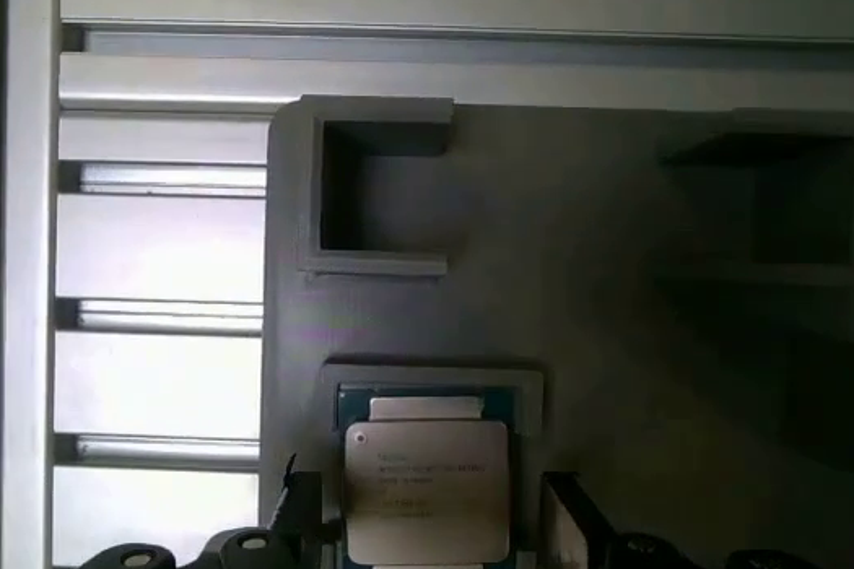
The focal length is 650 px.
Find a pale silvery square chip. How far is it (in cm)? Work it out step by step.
Location: (425, 483)
Endpoints: (345, 492), (508, 492)
Span in the image = 508 − 345 = 163 px
Physical span ≈ 4.1 cm
Distance from the camera = focal length × physical span / span in the image = 650 × 4.1 / 163 = 16.3 cm
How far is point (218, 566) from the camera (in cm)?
11.0
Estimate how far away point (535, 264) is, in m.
0.18
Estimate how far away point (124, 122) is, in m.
0.18
